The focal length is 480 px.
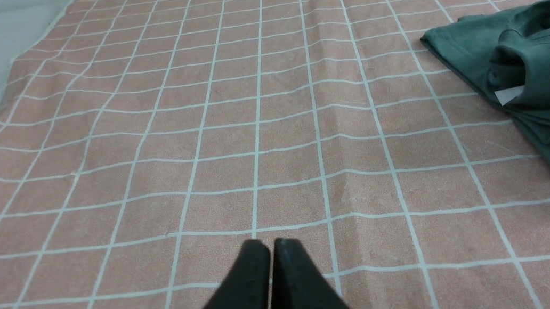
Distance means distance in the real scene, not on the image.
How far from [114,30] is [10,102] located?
167 millimetres

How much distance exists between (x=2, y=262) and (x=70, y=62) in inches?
11.04

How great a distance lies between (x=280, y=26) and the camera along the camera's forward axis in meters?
0.53

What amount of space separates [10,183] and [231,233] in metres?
0.20

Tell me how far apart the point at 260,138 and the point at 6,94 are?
295 millimetres

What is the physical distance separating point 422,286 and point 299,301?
0.19 meters

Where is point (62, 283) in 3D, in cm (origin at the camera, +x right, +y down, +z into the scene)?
(-12.9, 7.8, 28.9)

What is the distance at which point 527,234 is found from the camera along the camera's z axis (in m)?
0.27

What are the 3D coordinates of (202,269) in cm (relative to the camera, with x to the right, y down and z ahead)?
(-4.3, 6.8, 28.2)

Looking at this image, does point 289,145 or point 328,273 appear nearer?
point 328,273

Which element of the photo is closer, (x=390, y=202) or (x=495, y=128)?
(x=390, y=202)

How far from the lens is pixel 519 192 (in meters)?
0.29

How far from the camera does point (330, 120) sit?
1.229 feet

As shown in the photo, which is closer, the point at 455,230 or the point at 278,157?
the point at 455,230

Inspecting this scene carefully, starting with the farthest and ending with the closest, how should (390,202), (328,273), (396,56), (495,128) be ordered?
(396,56) > (495,128) > (390,202) > (328,273)

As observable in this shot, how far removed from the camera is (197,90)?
44.7 cm

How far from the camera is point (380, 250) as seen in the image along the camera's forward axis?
27.5cm

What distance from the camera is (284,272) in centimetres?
9.7

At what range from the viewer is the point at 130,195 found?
13.48 inches

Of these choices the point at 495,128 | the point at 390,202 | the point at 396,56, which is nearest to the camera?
the point at 390,202

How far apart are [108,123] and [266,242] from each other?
0.20 m

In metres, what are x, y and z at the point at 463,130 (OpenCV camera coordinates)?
(0.133, -0.017, 0.345)

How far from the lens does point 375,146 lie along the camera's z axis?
13.67 inches
